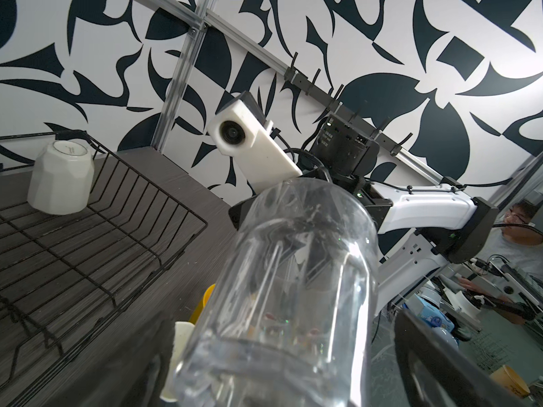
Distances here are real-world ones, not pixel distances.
The vector from the point at (46, 281) to the point at (417, 336) has a length of 0.501 metres.
The direct distance between the point at (516, 23) and the point at (154, 167) works out to 1.040 metres.
As the crow flies, the point at (532, 174) to the point at (187, 120) is 1.048 metres.
Measured from the camera, the farther of the point at (154, 167) and the point at (43, 251) is the point at (154, 167).
Comparing the point at (417, 336) with the point at (46, 281), the object at greater depth is the point at (46, 281).
